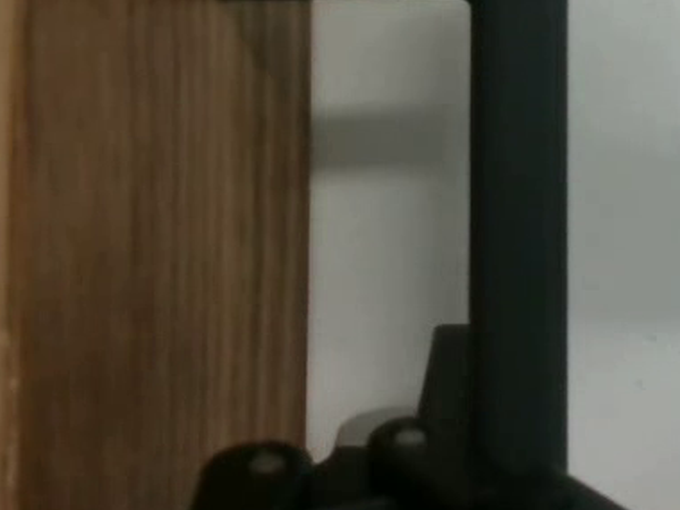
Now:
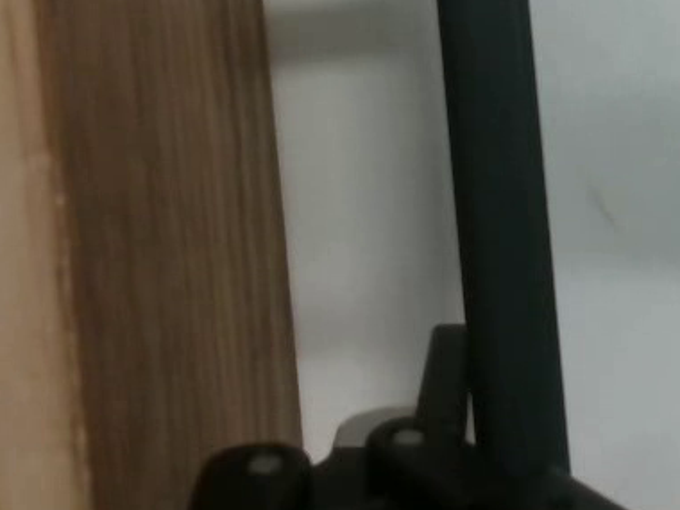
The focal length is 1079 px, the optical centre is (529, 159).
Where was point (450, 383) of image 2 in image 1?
on the gripper
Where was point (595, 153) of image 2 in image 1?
out of view
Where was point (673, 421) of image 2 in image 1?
out of view
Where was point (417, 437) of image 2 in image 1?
on the gripper
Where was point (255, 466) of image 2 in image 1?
on the gripper
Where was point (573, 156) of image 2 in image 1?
out of view
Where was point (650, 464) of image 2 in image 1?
out of view
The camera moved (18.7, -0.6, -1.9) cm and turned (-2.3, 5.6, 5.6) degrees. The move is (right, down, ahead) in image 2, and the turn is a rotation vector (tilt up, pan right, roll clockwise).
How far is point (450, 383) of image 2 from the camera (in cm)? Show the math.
Match in image 1: it moves with the camera, so can't triangulate
Estimated depth ≈ 14.7 cm
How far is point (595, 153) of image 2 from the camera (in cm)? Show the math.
Match in image 1: out of view, so can't triangulate
Estimated depth ≈ 25.2 cm
